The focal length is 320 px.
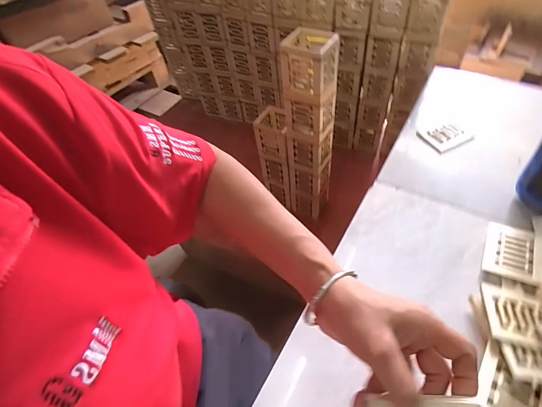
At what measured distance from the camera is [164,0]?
89.4cm

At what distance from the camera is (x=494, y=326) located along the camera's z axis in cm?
31.4

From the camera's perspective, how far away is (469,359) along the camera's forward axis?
0.217 m

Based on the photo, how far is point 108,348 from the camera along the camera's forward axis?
214 mm

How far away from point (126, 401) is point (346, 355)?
0.217 meters

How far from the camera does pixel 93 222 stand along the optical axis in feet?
0.719

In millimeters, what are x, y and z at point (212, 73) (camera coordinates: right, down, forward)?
(-161, -371, 926)

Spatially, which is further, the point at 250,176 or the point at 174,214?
the point at 250,176

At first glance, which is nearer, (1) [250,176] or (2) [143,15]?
(1) [250,176]

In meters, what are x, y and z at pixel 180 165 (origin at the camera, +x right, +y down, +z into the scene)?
(-0.079, -0.034, 0.295)

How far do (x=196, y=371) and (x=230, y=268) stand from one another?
848 mm

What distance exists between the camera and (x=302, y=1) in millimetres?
683

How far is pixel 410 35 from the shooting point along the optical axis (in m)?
0.615

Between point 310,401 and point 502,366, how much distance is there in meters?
0.196

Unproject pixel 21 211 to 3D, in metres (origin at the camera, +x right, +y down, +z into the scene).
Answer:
(-0.128, 0.004, 0.181)

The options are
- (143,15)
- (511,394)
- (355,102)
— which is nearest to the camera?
(511,394)

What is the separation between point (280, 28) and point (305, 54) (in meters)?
0.327

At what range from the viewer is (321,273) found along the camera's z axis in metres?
0.258

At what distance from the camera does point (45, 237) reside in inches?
7.63

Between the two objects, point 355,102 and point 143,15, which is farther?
point 143,15

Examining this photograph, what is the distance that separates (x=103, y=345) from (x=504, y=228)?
472 millimetres

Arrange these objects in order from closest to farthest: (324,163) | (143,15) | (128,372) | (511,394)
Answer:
(128,372), (511,394), (324,163), (143,15)
